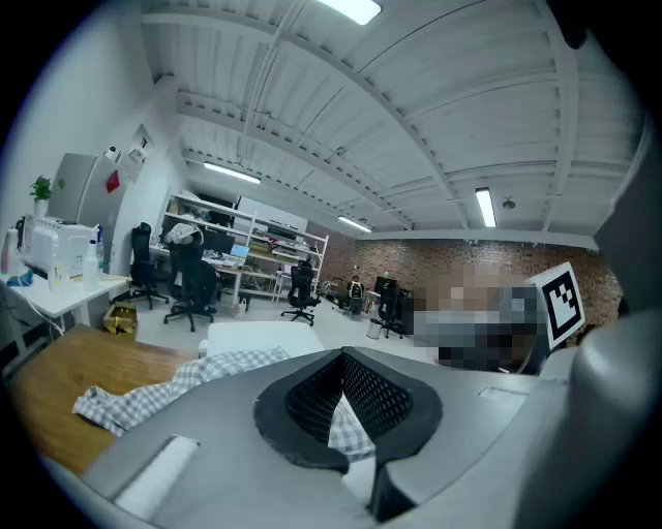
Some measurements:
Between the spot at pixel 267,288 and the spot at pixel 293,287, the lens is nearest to the spot at pixel 293,287.
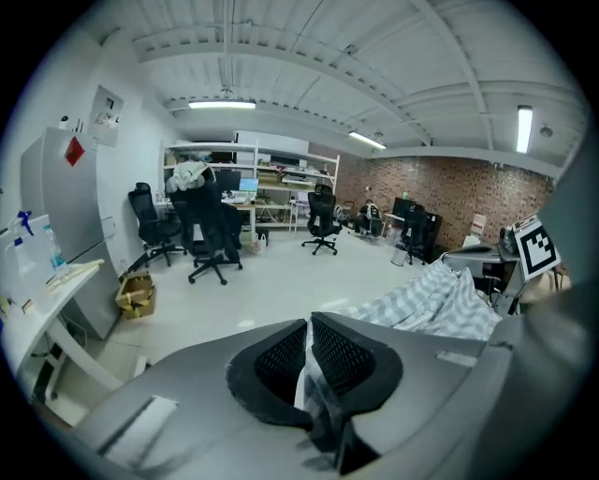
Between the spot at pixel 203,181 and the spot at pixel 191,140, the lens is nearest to the spot at pixel 203,181.
